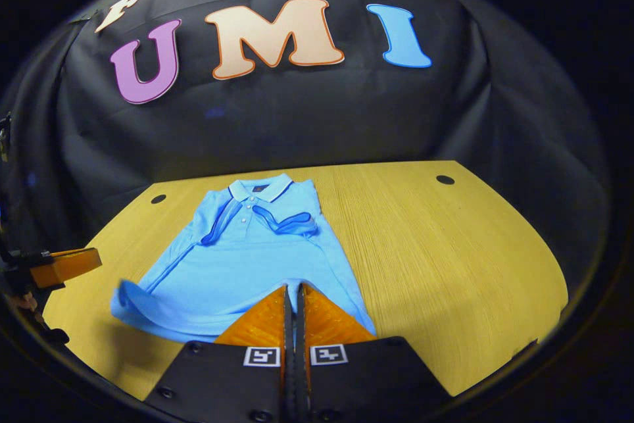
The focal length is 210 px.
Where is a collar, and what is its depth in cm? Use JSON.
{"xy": [241, 187], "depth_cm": 53.3}
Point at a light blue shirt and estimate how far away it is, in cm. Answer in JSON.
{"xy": [256, 245], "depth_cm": 34.8}
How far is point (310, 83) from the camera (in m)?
0.47
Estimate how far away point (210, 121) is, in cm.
52.8
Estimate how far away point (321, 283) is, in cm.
26.5
